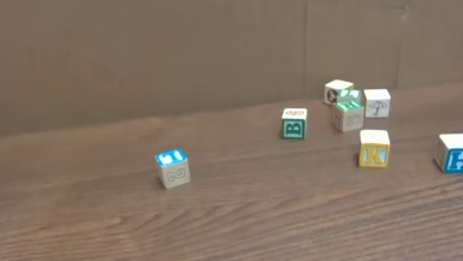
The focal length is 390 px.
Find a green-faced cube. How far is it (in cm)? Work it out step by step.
Pixel: (294, 114)
Opposite edges: (294, 108), (294, 138)
Size in pixels = 138 - 108 = 30 px
Actual size ≈ 3.9 cm
Depth = focal length * actual size / size in pixels = 390 * 3.9 / 30 = 50.7 cm
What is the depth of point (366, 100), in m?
0.528
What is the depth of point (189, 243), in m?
0.359
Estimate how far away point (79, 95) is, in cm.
63.2
